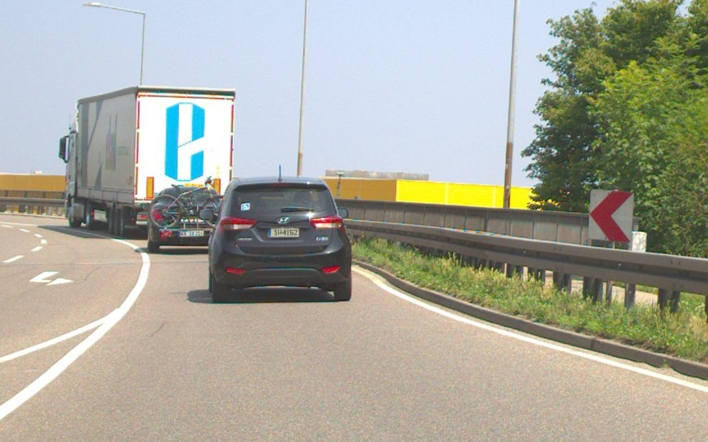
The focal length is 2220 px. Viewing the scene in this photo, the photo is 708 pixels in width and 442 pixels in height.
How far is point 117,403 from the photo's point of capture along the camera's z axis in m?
15.2

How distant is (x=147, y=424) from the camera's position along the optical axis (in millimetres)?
13898

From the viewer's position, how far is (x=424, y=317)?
2501cm

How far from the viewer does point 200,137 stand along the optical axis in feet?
189

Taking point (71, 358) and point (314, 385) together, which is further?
point (71, 358)

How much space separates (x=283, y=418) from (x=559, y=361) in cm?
506

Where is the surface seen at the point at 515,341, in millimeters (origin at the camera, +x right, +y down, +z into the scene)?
(1537, 1136, 21118)

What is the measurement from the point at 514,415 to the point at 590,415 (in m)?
0.49

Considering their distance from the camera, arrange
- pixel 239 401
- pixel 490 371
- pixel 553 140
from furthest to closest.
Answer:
pixel 553 140, pixel 490 371, pixel 239 401

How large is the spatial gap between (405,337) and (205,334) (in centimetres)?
200

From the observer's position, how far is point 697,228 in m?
32.5

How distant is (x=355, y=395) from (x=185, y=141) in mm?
41915

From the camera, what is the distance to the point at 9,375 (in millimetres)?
17511

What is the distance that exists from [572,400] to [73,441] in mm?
3922

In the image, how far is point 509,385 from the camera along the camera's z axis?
54.5ft

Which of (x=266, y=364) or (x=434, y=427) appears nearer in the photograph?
(x=434, y=427)

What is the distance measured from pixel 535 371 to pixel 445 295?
10361 millimetres

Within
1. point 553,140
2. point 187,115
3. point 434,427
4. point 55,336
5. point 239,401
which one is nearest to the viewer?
point 434,427

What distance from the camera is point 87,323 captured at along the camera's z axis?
24000 mm

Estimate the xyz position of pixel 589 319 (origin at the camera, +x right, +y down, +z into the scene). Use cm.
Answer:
(224, 94, 2107)

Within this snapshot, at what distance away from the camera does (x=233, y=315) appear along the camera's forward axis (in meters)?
25.5

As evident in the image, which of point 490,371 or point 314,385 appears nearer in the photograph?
point 314,385

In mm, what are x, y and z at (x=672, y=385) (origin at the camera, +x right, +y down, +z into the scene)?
(2405, 1232, 16719)
